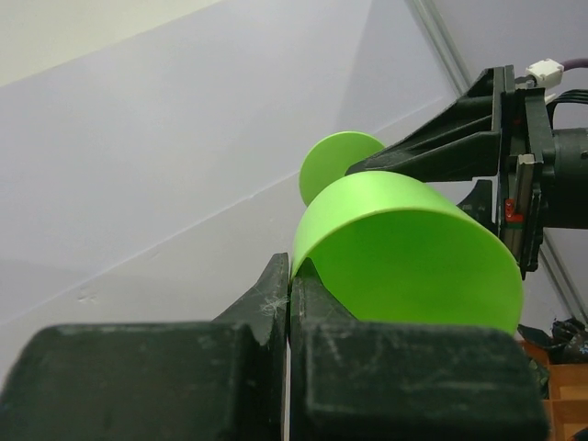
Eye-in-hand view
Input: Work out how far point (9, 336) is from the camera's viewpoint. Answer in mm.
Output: 559
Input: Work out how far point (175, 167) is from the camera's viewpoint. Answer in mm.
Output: 635
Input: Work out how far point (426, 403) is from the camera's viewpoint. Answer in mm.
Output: 30
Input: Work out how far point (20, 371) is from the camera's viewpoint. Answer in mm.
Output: 31
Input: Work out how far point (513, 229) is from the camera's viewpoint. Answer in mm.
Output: 182
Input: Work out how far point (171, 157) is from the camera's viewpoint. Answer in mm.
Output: 634
